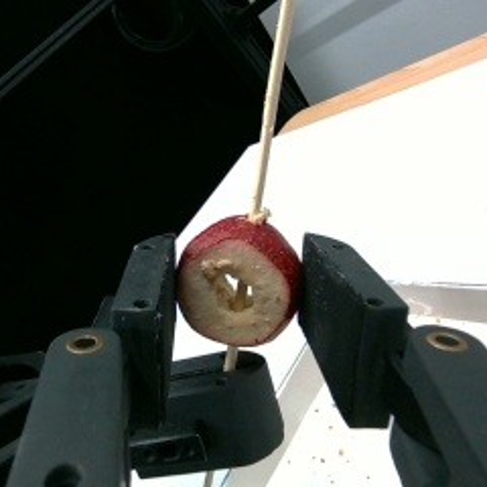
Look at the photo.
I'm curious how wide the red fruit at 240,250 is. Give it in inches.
A grasp on the red fruit at 240,250 requires a jaw opening of about 1.0 inches.
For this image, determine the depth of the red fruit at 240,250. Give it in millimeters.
The distance between the lens and the red fruit at 240,250 is 85 millimeters.
